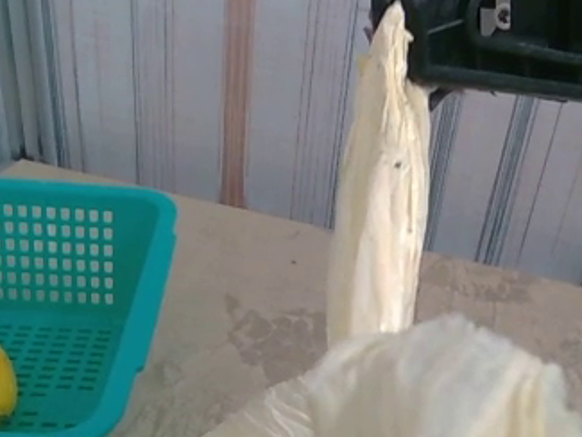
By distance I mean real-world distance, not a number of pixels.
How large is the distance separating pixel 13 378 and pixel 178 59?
1.357 ft

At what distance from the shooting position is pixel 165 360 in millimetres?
535

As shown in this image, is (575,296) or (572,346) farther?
(575,296)

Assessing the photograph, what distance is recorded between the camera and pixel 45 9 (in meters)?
0.782

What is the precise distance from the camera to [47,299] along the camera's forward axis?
0.565m

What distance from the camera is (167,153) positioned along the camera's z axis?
82.0cm

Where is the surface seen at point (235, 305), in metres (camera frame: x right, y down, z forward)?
(-0.047, 0.075, 0.601)

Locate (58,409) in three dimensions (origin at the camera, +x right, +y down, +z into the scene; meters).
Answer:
(-0.158, 0.130, 0.479)

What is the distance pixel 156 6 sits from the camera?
2.444ft

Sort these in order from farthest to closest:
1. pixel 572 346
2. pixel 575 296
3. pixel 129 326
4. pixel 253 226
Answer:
pixel 253 226 → pixel 575 296 → pixel 572 346 → pixel 129 326

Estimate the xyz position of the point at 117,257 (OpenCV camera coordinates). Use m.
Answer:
(-0.134, 0.030, 0.552)

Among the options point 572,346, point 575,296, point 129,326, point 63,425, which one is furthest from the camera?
point 575,296

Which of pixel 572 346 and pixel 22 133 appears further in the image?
pixel 22 133

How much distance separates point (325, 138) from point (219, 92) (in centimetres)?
12.5

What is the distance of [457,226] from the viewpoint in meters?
0.749

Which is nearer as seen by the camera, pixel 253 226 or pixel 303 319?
pixel 303 319

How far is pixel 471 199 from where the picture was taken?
73.0 centimetres

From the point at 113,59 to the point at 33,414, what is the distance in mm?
437

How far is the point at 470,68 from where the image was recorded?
12.5 cm

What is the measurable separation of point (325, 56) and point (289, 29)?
0.045 meters

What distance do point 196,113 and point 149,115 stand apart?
0.190 feet

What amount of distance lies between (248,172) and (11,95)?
282 millimetres

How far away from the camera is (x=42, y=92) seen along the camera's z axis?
2.703 ft
